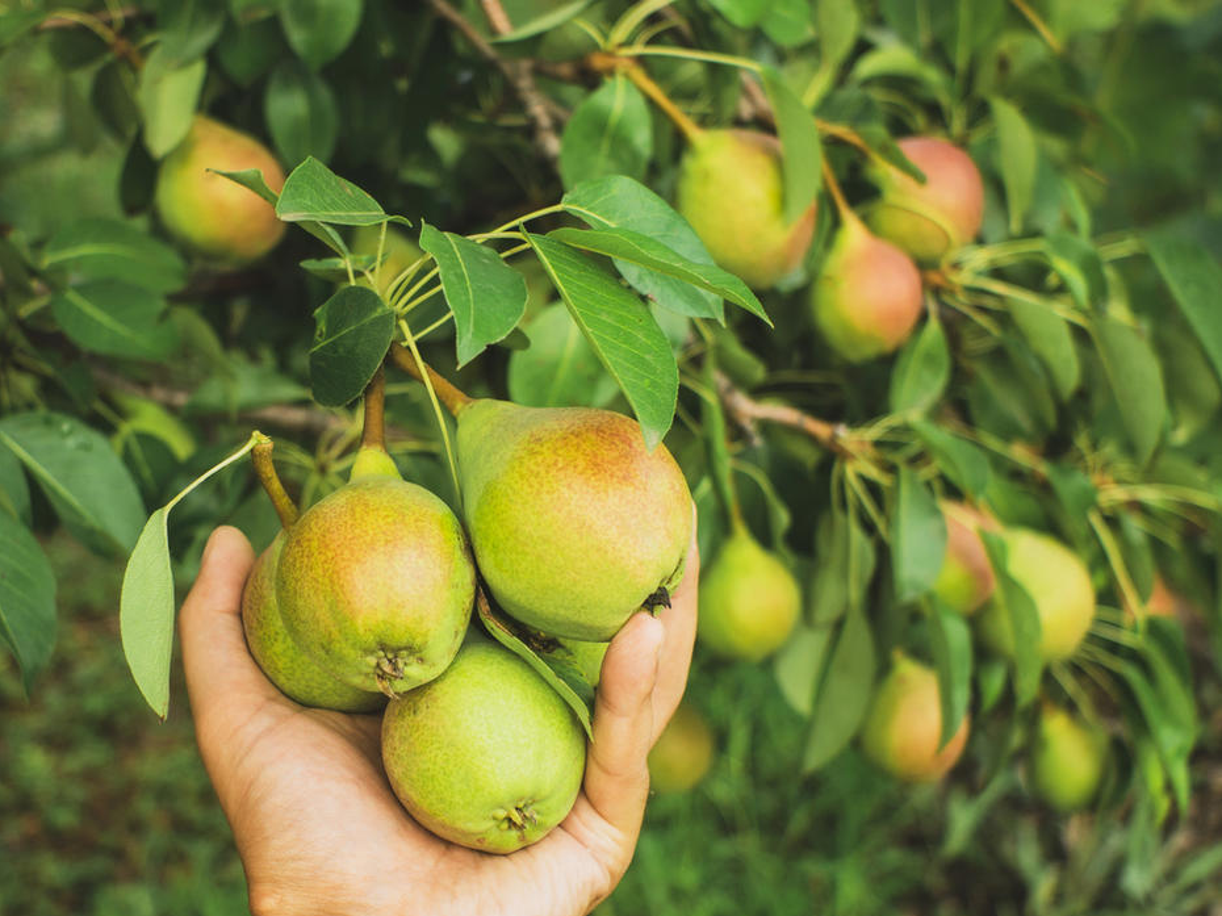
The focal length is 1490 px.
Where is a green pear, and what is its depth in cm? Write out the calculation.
Position in the image: (569, 515)
Opposite edges: (468, 402), (655, 603)
Size in pixels = sqrt((655 - 468)^2 + (603 - 402)^2) = 275 px
True size: about 7.6 cm
Depth = focal length * true size / size in pixels = 1490 * 7.6 / 275 = 41.2 cm
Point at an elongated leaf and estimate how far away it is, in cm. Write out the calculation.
Position in the image: (616, 333)
Opposite edges: (540, 234), (673, 421)
Size in pixels = sqrt((673 - 540)^2 + (421 - 234)^2) = 229 px
True size: about 6.0 cm
Depth = focal length * true size / size in pixels = 1490 * 6.0 / 229 = 39.0 cm
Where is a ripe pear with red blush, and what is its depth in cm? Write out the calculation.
Position in the image: (743, 205)
Opposite edges: (704, 132), (781, 277)
Size in pixels = sqrt((781 - 704)^2 + (277 - 132)^2) = 164 px
True size: about 6.1 cm
Depth = focal length * true size / size in pixels = 1490 * 6.1 / 164 = 55.4 cm
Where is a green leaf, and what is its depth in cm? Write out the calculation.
Position in the image: (664, 263)
Opposite edges: (561, 228), (771, 322)
Size in pixels = sqrt((771 - 561)^2 + (322 - 228)^2) = 230 px
True size: about 6.0 cm
Depth = focal length * true size / size in pixels = 1490 * 6.0 / 230 = 38.9 cm
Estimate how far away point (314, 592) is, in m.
0.42
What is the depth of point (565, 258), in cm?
40.5
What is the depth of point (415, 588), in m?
0.41
